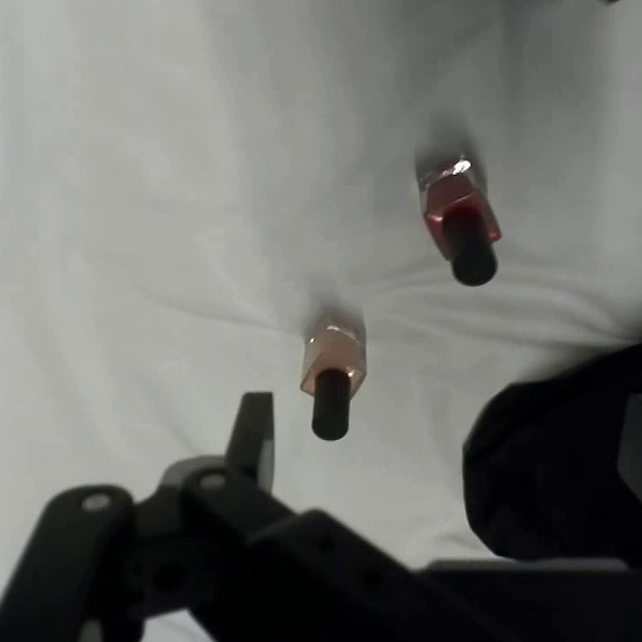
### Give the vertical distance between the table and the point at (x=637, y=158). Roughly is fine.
It's 0 mm up.

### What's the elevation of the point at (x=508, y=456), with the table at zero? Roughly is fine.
Its height is 31 mm.

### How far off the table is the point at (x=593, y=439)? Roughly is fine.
It's 50 mm up.

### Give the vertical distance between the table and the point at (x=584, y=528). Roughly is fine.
It's 86 mm up.

